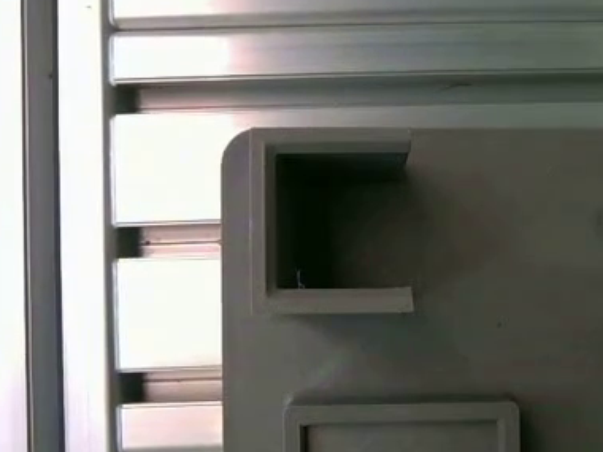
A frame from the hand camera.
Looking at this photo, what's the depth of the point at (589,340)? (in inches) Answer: 6.2
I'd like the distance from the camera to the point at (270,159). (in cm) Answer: 13.3
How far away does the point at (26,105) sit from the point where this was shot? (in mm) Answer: 186
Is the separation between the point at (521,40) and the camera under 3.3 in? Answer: No
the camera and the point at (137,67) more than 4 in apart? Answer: Yes
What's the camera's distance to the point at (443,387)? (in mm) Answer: 161
